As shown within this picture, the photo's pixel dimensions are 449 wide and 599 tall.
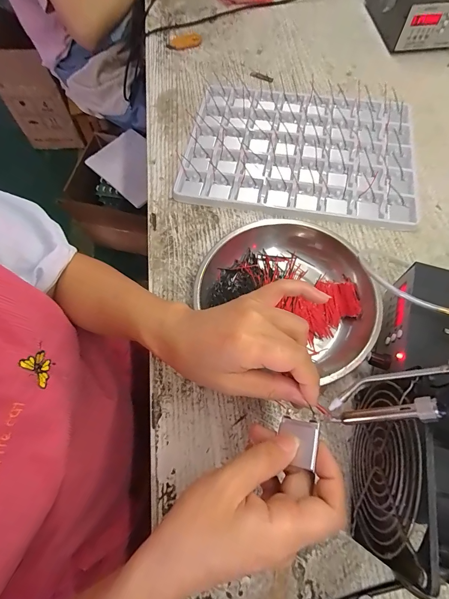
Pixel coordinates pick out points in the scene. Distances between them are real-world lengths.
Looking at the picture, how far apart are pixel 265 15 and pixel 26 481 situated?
2.635ft

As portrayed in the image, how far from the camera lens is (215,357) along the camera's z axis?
0.215m

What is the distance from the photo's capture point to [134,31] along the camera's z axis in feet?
2.965

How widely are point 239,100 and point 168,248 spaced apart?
0.917 ft

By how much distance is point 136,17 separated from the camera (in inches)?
35.08

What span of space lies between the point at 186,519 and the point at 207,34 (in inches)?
28.73

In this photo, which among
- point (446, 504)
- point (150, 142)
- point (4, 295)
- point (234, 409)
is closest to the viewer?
point (446, 504)

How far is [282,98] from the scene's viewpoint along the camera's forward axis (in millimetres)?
485

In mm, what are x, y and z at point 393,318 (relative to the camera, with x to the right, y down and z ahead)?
(168, 19, 314)

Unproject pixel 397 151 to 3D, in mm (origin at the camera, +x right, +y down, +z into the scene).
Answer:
(239, -206, 437)

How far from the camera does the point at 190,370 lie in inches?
9.18

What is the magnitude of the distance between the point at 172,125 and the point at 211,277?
27.7 centimetres

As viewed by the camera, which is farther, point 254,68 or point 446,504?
point 254,68

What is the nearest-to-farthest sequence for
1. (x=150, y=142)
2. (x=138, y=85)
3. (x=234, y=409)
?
(x=234, y=409), (x=150, y=142), (x=138, y=85)

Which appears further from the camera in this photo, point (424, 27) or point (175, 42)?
point (175, 42)

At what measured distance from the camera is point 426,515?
0.572 feet

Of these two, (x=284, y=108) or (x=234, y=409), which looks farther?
(x=284, y=108)

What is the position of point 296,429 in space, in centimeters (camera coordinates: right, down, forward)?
(5.1, 9.1, 22.1)

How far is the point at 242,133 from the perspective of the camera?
0.462 m

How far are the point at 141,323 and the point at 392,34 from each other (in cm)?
65.8

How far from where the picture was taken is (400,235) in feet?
1.267

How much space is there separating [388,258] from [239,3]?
614 mm

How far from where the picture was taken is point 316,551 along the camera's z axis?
263mm
